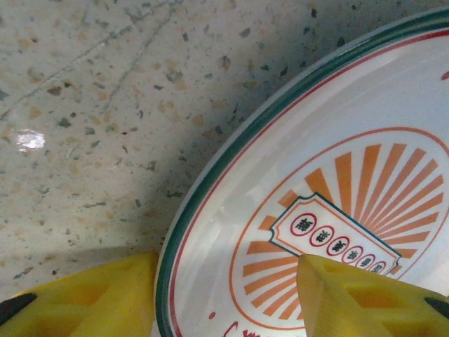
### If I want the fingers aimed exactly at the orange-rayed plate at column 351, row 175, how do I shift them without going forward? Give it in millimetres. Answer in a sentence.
Shift it 43mm to the right and 26mm up.

